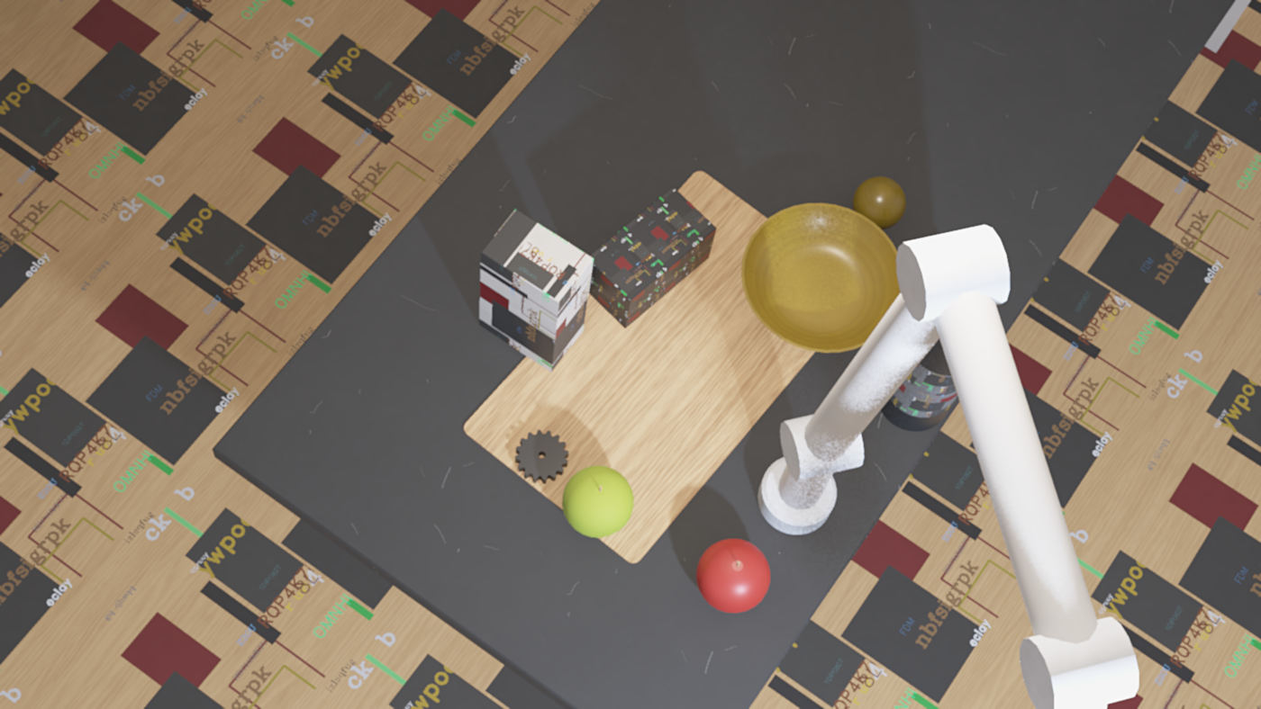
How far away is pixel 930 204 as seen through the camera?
2.12 m

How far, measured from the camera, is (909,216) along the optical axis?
2112 millimetres

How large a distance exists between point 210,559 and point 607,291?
824 mm

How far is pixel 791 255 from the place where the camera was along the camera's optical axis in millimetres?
2075

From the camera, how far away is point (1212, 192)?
287.9 cm

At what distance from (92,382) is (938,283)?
158.0cm

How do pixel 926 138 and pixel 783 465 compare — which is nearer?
pixel 783 465

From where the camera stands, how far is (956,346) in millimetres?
1362

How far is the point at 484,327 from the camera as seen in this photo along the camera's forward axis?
2.02 metres

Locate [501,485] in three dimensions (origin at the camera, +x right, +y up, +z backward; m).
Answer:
(-0.129, -0.131, -1.954)

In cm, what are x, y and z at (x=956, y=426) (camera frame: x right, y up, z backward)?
(44.9, -10.0, -269.9)

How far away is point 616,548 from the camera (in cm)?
193.6

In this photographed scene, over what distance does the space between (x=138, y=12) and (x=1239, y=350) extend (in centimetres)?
166.1

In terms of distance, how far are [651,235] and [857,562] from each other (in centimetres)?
78.5

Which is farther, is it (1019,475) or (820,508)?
(820,508)

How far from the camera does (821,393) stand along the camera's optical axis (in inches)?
79.59

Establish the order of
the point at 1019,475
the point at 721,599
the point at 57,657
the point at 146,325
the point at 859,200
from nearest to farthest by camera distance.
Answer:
the point at 1019,475
the point at 721,599
the point at 859,200
the point at 57,657
the point at 146,325
